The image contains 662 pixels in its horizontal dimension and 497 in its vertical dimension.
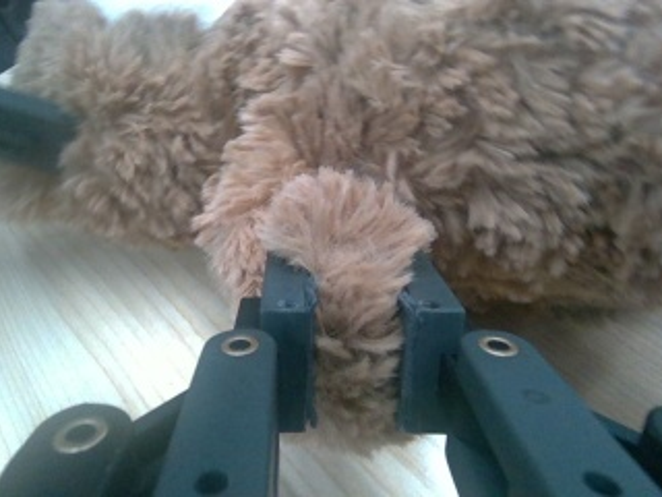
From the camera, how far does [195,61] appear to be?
0.483ft

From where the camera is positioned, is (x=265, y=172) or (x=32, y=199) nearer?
(x=265, y=172)

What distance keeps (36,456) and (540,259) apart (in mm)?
102

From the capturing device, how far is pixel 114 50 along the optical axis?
6.24 inches

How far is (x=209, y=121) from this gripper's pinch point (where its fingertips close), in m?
0.076

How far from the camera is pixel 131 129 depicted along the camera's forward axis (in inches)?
6.29

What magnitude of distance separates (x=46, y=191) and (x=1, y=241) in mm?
102

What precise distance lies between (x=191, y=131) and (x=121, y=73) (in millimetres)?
35

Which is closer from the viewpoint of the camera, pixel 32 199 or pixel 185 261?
pixel 32 199

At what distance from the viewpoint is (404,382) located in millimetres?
79

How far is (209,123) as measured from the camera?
15.0 cm

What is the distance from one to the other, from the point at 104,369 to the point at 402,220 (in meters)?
0.145

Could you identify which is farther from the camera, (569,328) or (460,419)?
(569,328)

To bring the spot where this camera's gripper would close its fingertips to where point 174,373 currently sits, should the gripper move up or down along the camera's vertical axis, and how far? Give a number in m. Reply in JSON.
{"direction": "down", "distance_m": 0.041}

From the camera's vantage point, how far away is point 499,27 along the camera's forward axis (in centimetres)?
9.3

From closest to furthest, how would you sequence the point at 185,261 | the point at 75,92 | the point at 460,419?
the point at 460,419 < the point at 75,92 < the point at 185,261

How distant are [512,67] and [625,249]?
1.86 inches

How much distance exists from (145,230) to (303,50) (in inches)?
3.74

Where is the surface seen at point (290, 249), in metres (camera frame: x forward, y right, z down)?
(0.090, -0.008, 0.000)

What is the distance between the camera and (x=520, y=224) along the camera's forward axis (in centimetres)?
10.0

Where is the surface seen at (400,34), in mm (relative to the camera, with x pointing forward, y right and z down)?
(96, 15, -45)

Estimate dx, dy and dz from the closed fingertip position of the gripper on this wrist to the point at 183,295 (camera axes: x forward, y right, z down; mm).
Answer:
(78, -66, 14)

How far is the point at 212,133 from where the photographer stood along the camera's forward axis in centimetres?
15.0

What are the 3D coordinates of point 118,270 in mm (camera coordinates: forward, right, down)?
(207, -101, 10)

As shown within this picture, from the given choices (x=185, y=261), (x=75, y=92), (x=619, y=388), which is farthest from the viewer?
(x=185, y=261)

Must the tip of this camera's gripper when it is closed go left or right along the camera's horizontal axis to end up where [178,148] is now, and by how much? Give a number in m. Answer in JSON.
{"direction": "left", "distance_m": 0.056}

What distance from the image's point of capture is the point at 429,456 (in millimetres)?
136
